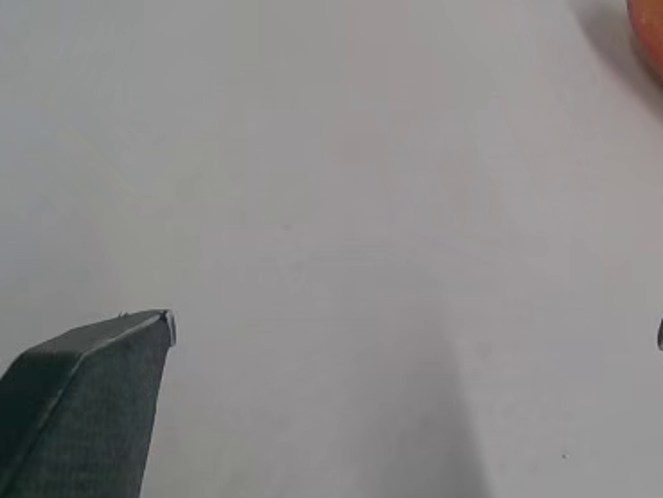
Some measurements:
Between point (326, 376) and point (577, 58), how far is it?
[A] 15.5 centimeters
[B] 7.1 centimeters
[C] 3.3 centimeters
[A] 15.5 centimeters
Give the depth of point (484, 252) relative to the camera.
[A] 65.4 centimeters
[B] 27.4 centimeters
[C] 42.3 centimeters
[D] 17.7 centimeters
[D] 17.7 centimeters
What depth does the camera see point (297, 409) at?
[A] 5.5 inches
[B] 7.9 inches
[A] 5.5 inches
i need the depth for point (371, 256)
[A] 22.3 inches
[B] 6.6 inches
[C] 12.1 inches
[B] 6.6 inches
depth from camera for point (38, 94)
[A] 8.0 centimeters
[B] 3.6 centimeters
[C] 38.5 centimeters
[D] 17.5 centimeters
[D] 17.5 centimeters
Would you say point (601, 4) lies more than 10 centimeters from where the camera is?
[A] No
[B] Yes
[B] Yes
